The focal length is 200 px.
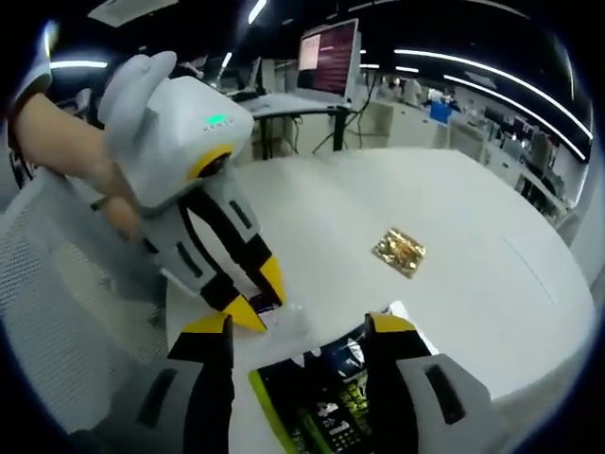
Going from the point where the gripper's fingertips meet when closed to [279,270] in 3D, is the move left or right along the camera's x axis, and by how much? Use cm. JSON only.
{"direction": "left", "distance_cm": 2.9}

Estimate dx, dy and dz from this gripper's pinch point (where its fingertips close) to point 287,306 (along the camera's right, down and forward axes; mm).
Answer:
(-22, 23, 60)

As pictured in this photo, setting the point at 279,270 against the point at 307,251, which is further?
the point at 307,251

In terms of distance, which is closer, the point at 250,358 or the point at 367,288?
the point at 250,358

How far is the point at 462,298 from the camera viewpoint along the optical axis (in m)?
0.177

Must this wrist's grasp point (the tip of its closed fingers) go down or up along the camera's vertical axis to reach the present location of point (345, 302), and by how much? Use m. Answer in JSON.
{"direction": "down", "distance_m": 0.020}

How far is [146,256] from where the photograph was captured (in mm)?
196

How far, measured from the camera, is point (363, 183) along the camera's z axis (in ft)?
1.255

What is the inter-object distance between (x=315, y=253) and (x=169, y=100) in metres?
0.216

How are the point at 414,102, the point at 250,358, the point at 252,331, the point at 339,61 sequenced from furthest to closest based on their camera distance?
the point at 414,102
the point at 339,61
the point at 252,331
the point at 250,358

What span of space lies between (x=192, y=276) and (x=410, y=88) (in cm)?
451.7

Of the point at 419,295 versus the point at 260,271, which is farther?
the point at 419,295

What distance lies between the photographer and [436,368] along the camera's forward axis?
44 millimetres

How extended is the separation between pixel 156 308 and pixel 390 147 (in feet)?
9.949

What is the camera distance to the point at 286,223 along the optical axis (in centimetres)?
28.4

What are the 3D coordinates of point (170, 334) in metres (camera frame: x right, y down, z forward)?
(-0.130, 0.108, 0.152)

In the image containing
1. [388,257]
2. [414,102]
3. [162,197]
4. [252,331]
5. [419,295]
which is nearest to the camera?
[162,197]

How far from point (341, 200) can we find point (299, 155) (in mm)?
224

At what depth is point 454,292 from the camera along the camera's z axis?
186 mm

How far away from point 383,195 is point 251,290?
0.285 metres

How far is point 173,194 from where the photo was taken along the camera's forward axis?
0.089 meters

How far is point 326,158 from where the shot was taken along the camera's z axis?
1.570 ft

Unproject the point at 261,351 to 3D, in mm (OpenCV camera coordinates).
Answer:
(-33, 109, 152)

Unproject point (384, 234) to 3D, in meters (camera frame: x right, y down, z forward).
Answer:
(0.122, 0.009, 0.269)

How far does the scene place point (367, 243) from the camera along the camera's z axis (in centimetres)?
25.4

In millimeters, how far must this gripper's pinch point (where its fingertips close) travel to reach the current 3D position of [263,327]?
59

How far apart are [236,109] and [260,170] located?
348 mm
